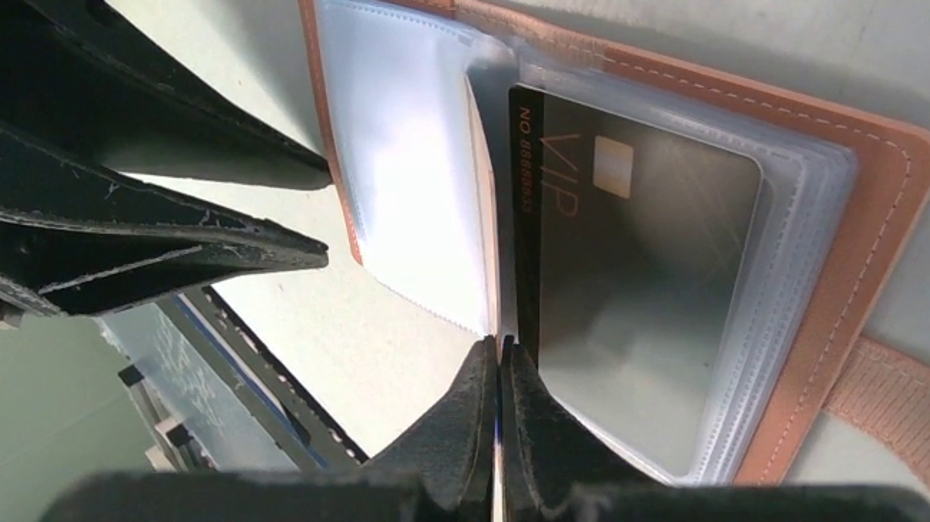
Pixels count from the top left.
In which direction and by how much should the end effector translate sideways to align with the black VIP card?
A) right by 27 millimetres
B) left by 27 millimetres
A
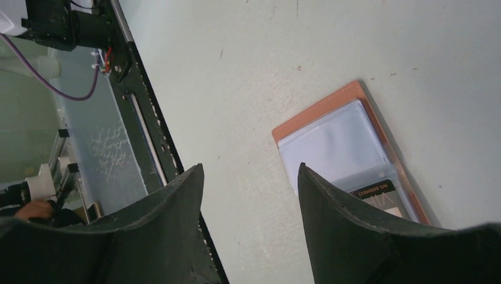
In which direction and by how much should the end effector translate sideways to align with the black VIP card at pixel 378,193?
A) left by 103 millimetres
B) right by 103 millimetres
B
